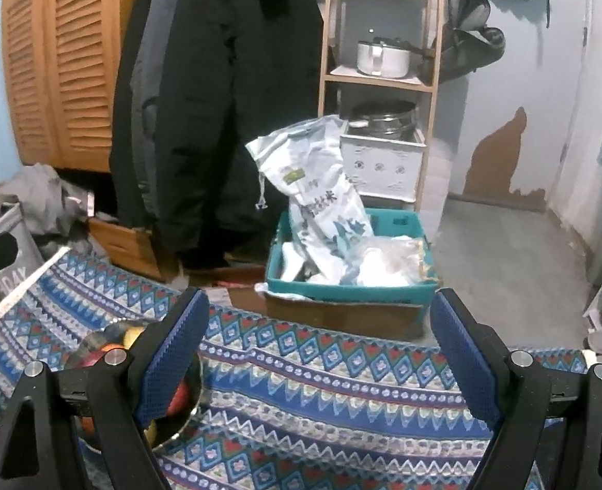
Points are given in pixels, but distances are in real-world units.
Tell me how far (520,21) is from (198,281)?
70.11 inches

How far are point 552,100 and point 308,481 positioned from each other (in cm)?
182.4

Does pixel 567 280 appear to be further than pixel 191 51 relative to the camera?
Yes

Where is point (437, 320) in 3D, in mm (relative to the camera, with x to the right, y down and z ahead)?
(49, 28, 106)

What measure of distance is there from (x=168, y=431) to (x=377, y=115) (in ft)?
2.794

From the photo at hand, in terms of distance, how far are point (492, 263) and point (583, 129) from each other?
93.7cm

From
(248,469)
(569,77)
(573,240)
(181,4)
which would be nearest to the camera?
(248,469)

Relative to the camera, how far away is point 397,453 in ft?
1.126

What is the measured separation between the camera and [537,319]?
0.912 meters

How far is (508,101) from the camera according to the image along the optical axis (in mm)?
1224

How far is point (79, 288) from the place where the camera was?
551mm

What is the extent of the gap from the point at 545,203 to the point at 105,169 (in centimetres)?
214.7

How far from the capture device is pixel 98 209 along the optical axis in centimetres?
104.4

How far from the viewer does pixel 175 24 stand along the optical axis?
0.514m

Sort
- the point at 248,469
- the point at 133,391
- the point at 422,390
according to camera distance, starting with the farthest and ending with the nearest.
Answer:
the point at 422,390 > the point at 248,469 > the point at 133,391

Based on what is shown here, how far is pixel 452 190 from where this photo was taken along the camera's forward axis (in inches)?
62.57

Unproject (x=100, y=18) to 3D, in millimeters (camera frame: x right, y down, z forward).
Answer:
(-543, -562, 549)

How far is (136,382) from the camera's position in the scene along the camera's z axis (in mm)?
69

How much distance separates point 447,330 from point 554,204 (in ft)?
6.376

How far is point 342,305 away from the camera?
0.640m

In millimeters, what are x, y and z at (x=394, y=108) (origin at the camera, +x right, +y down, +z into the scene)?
(270, -392, 836)

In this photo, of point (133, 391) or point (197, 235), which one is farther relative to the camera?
point (197, 235)

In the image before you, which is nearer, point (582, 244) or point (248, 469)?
point (248, 469)
